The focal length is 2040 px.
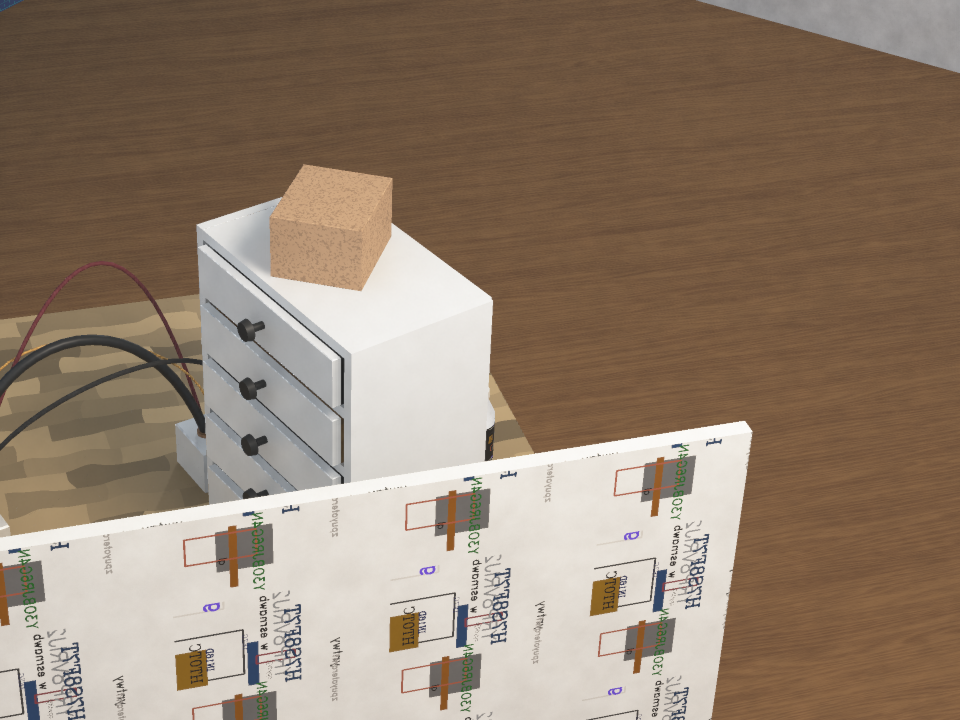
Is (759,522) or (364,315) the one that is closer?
(364,315)

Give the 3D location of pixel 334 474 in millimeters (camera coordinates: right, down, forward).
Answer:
(-170, 134, 2394)

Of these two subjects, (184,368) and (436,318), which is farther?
(184,368)

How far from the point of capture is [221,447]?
2.615 metres

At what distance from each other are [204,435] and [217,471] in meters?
0.095

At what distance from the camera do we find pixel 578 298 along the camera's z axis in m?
4.640

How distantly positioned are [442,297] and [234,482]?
1.466 feet

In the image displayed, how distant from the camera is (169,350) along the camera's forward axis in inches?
119.34

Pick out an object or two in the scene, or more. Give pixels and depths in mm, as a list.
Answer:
- box [331, 227]: 2343 mm

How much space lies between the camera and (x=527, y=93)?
17.942 feet

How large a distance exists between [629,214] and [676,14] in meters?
1.174

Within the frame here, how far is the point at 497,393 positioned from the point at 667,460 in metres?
0.879

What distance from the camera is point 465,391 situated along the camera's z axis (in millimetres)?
2425

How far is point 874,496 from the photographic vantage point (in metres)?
4.079

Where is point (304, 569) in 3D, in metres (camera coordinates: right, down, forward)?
(-0.176, 0.210, 2.048)

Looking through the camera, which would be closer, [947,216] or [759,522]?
[759,522]

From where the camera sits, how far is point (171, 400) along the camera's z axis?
292.8 centimetres

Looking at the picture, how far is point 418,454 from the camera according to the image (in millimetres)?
2427
